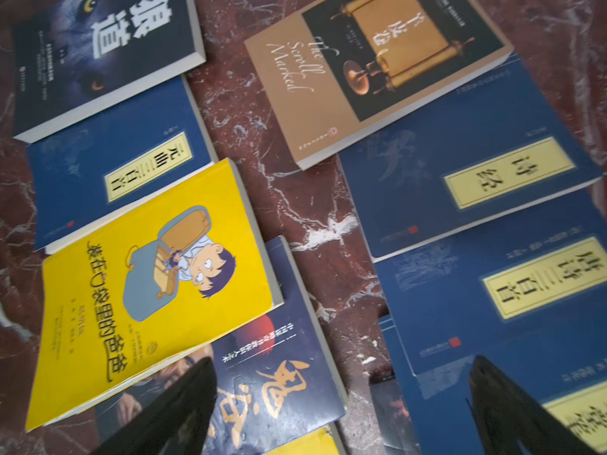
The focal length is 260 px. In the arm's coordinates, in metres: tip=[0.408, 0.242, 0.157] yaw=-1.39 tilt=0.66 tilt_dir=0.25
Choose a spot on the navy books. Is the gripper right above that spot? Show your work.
Navy books: at (471, 172)
Spot straight below the gripper: (351, 315)
Error right in the picture ≈ 0.101 m
Error up in the picture ≈ 0.113 m
Picture right, in the arm's axes = (cos(yaw), sin(yaw)) = (cos(-1.39), sin(-1.39)) = (0.180, -0.984)
Picture up, in the arm's axes = (-sin(yaw), cos(yaw)) = (0.984, 0.180)
Move = error right × picture right + error up × picture up = 0.101 × (0.180, -0.984) + 0.113 × (0.984, 0.180) = (0.129, -0.079) m
New position = tip + move = (0.408, 0.242) + (0.129, -0.079) = (0.537, 0.163) m
Distance to move = √(0.129² + (-0.079)²) = 0.151 m
Lined up (within 0.02 m)? 0.151 ≥ 0.02, so no
